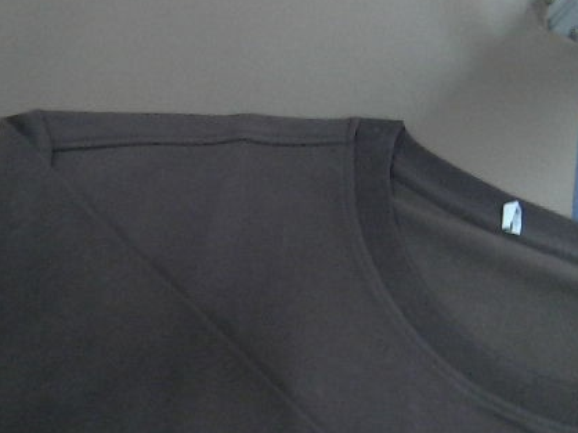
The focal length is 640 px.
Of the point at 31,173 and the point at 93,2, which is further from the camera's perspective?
the point at 93,2

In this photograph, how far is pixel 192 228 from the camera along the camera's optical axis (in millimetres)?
254

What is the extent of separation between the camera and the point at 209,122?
0.908 feet

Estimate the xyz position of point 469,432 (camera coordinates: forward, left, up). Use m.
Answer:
(0.252, -0.070, -0.084)

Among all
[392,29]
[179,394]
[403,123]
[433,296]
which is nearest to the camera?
[179,394]

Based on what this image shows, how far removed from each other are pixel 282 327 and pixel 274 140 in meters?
0.08

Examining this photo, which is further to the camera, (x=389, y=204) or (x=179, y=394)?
(x=389, y=204)

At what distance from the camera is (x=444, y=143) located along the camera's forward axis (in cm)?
30.9

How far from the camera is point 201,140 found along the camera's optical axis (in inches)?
10.70

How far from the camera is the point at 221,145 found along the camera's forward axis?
27.3 cm

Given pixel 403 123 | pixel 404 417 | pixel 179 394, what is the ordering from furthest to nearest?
pixel 403 123 → pixel 404 417 → pixel 179 394

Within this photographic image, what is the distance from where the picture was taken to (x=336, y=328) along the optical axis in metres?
0.25

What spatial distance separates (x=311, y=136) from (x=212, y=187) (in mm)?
54

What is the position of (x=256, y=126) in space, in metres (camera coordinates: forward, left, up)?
(0.282, 0.014, 0.039)

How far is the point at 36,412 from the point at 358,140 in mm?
175

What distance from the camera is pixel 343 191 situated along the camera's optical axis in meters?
0.28

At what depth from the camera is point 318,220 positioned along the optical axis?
0.891ft

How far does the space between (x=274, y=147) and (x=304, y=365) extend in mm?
95

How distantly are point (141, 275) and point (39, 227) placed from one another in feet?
0.14

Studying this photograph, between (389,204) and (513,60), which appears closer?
(389,204)

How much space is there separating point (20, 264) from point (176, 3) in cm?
14.3

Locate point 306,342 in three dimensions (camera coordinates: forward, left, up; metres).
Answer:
(0.247, -0.007, -0.049)

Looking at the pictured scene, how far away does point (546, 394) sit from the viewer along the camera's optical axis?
26.8 cm
